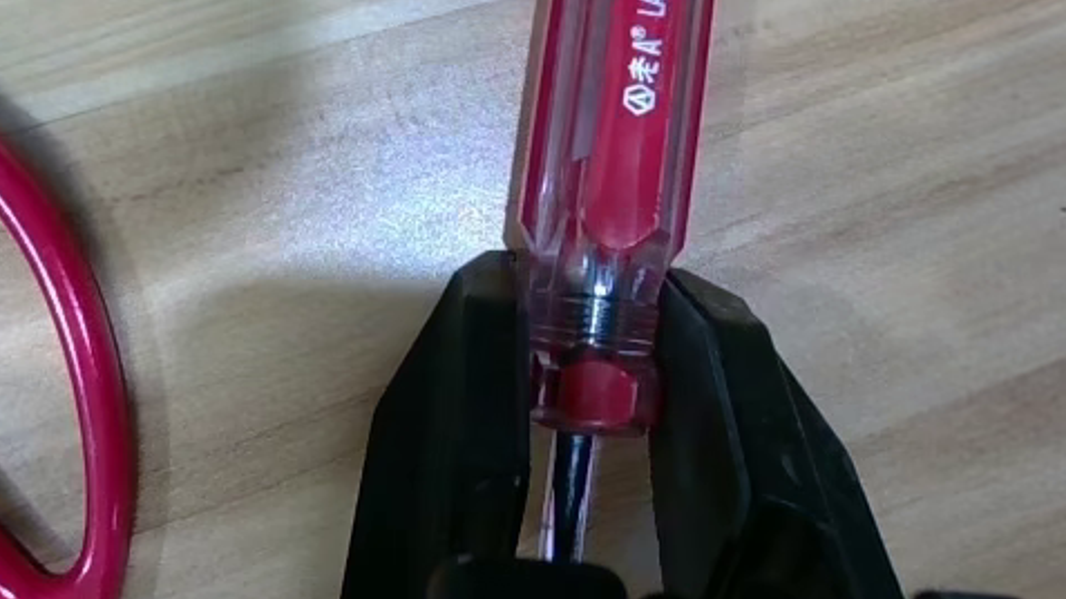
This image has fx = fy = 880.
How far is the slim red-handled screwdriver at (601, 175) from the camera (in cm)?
11.3
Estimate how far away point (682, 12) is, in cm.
10.8
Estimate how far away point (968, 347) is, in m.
0.137
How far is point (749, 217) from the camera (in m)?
0.134
